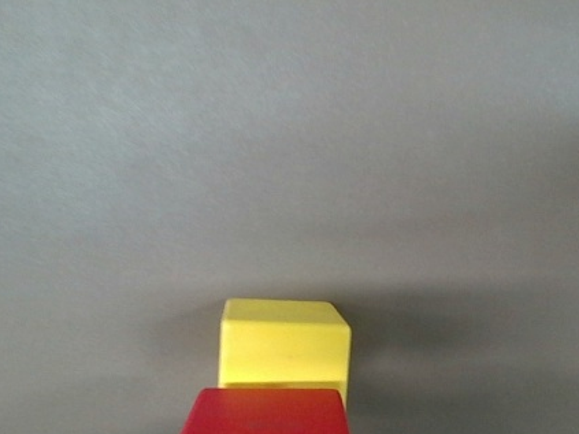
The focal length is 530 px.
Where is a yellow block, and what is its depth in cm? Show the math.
Position in the image: (279, 342)
Edges: (221, 342), (349, 352)
Size in pixels = sqrt((349 - 221)^2 + (352 - 342)^2) = 128 px
Physical size: about 4.7 cm
Distance from the camera = focal length * physical size / size in pixels = 530 * 4.7 / 128 = 19.5 cm
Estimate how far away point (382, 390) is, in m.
0.261
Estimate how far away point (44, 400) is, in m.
0.249
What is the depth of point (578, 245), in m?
0.258
